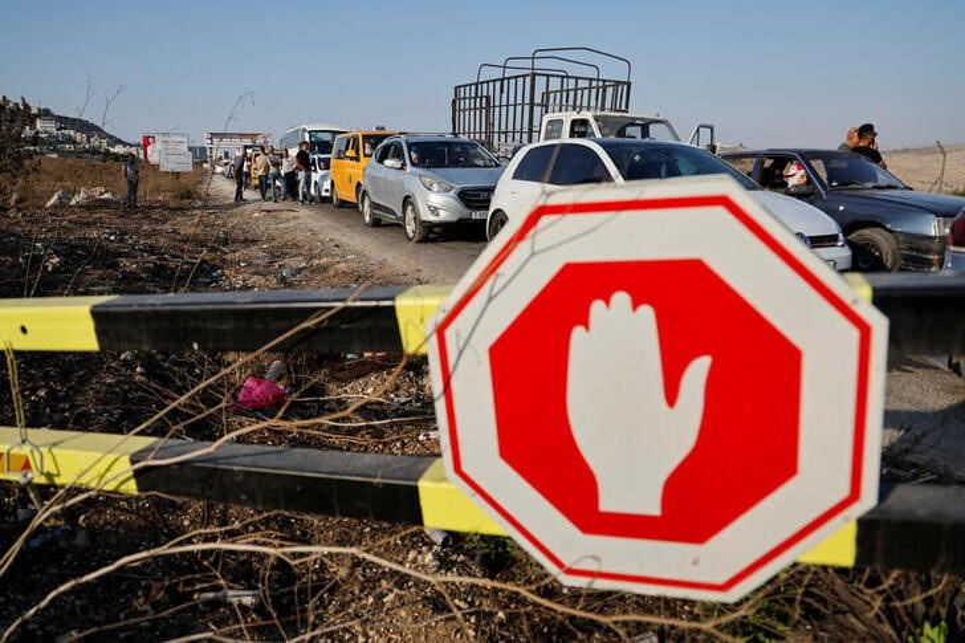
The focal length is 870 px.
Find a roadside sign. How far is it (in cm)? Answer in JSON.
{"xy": [660, 387], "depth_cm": 115.0}
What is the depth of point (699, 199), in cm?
112.6
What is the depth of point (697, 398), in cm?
114.6
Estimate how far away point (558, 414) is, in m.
1.177
